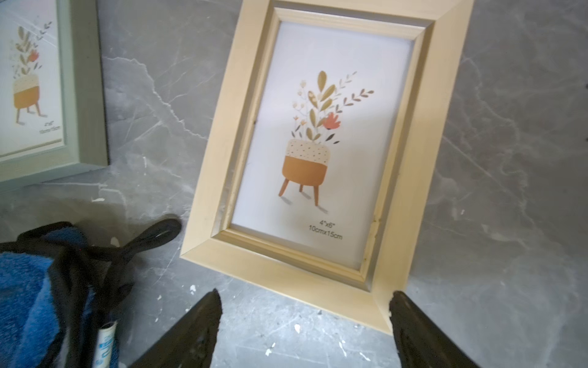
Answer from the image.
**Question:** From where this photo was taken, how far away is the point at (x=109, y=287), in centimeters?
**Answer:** 15.8 cm

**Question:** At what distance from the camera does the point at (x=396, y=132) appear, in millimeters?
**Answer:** 139 mm

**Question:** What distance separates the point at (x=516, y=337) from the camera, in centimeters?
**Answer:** 12.9 cm

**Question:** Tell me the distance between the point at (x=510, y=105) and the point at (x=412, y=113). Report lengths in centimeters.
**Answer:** 6.8 cm

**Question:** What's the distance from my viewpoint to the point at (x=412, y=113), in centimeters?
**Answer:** 13.1 cm

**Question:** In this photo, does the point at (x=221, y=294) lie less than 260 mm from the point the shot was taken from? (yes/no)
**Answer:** Yes

